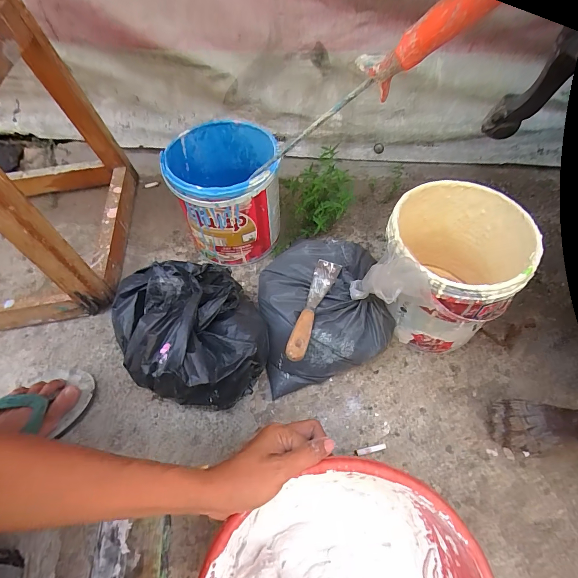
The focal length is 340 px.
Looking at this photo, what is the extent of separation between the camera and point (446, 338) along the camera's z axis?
1.597 feet

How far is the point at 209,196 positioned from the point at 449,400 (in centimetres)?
46.2

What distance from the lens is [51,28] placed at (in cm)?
68.5

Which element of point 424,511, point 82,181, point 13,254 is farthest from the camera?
point 82,181

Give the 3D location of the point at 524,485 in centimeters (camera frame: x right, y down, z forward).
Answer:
(30.2, 25.2, 43.6)

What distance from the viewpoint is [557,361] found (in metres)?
0.519

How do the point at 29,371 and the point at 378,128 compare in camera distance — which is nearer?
the point at 29,371

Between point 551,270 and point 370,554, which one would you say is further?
point 551,270

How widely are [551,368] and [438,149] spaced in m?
0.488

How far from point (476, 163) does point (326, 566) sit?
2.562 ft

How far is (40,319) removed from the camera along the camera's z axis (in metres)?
0.575

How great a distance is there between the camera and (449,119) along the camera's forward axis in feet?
2.349

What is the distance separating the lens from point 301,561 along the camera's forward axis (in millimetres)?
364

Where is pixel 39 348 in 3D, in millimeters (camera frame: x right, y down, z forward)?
(-415, 100, 566)

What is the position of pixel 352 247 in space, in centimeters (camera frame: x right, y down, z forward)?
(10.4, -6.8, 56.0)

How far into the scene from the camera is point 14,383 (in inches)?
21.08

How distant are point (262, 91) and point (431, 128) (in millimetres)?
365

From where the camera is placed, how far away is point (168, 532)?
0.417m

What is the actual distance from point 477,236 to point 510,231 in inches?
1.84

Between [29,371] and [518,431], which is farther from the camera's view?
[29,371]

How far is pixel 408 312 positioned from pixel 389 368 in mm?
107

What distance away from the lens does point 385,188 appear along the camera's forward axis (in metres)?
0.750

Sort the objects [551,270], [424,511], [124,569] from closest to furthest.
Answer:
1. [424,511]
2. [124,569]
3. [551,270]
